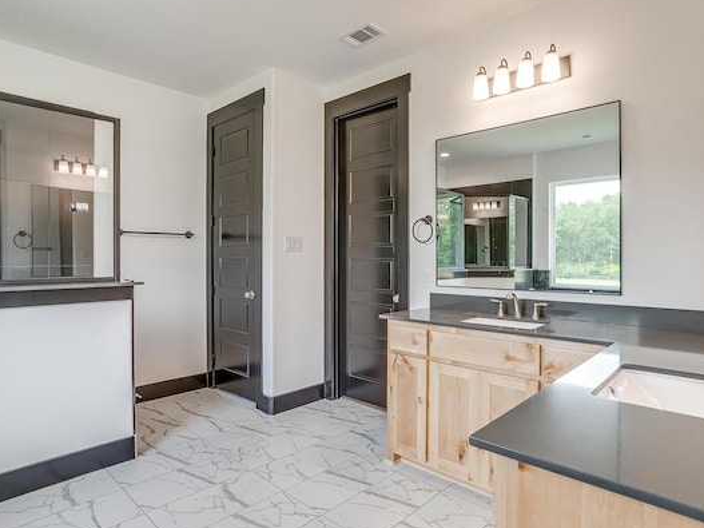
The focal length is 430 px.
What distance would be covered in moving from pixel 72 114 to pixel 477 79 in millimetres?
2721

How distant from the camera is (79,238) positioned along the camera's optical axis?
3092 mm

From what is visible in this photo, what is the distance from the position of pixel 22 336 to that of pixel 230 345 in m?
1.78

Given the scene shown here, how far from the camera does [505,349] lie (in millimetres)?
2016

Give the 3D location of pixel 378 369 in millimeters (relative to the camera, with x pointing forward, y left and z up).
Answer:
(3446, -217, -846)

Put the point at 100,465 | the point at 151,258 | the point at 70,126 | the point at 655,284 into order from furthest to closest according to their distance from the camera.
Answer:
the point at 151,258, the point at 70,126, the point at 100,465, the point at 655,284

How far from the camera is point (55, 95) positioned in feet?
10.6

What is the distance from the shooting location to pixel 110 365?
2523 millimetres

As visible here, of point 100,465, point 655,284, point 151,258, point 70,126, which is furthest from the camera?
point 151,258

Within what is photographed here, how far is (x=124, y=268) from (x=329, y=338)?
70.3 inches

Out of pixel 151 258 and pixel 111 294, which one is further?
pixel 151 258

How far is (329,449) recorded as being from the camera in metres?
2.72

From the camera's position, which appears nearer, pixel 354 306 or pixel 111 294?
pixel 111 294

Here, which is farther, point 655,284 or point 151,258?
point 151,258

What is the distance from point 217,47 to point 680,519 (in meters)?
3.36

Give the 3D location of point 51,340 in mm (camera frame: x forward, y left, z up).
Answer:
(2329, 1609, -408)

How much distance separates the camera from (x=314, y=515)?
203 centimetres

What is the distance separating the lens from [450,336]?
223 centimetres

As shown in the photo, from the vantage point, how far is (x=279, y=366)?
339 centimetres

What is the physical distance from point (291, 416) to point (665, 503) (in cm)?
295

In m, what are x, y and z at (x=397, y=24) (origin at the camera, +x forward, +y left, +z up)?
(2.67, -0.28, 1.48)

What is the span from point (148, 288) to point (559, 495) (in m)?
3.62

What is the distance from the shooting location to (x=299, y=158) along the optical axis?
11.6ft
